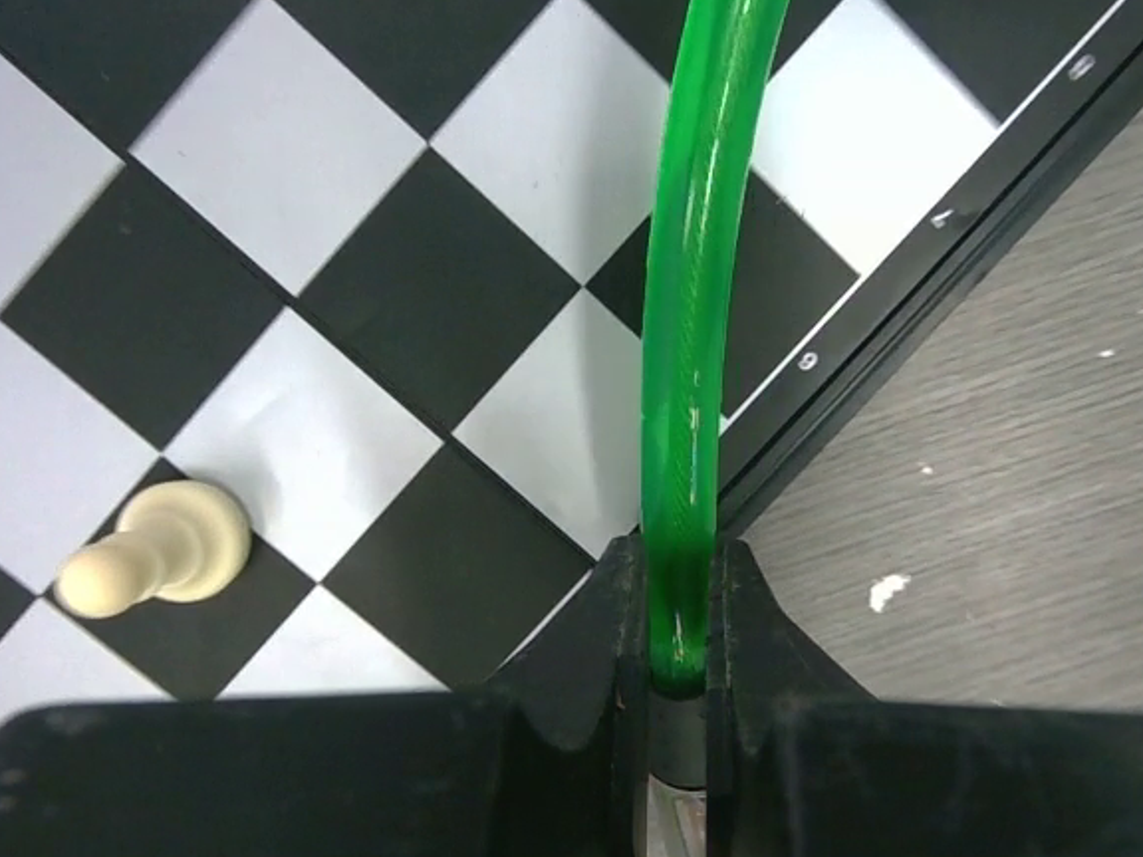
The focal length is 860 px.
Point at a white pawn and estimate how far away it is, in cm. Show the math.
Position in the image: (171, 556)
Opposite edges: (64, 563), (249, 529)
Span in the image = √((249 - 64)² + (563 - 529)²) = 188 px
Physical span ≈ 2.9 cm
Distance = focal length × physical span / span in the image = 860 × 2.9 / 188 = 13.3 cm
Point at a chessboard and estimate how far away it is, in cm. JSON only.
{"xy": [247, 211], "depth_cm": 14.6}
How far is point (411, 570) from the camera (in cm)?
15.7
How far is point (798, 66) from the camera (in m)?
0.148
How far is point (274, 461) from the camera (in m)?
0.153
